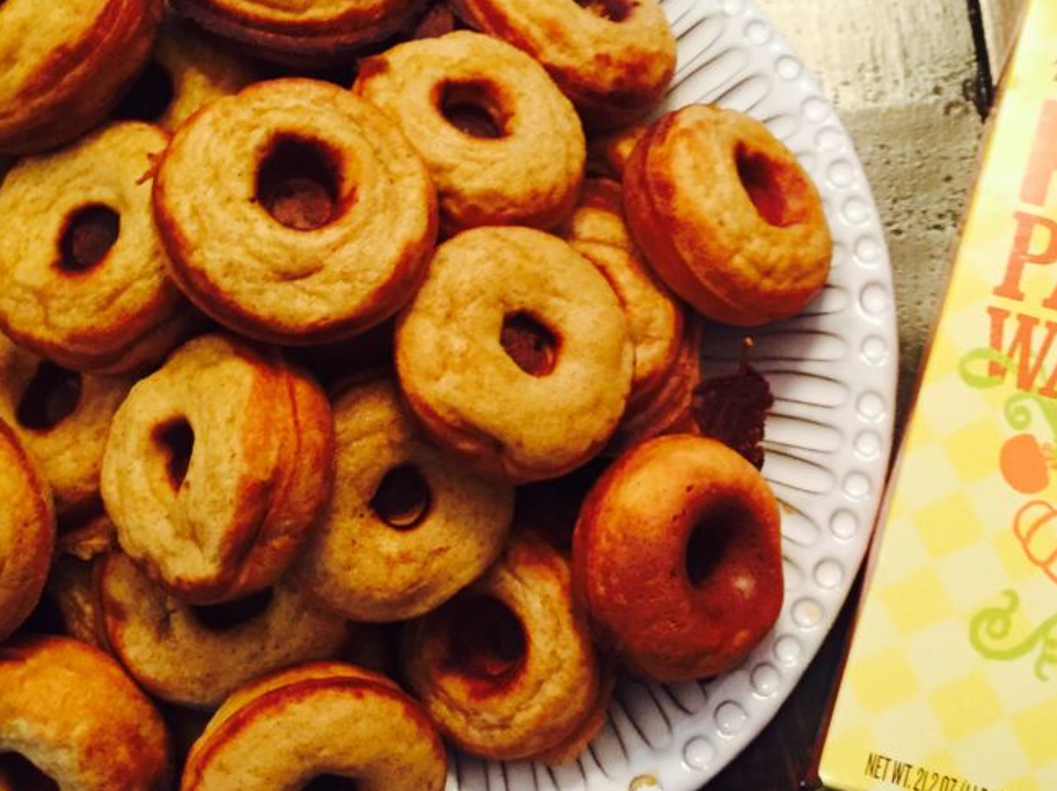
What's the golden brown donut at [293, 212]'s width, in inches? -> 2.2
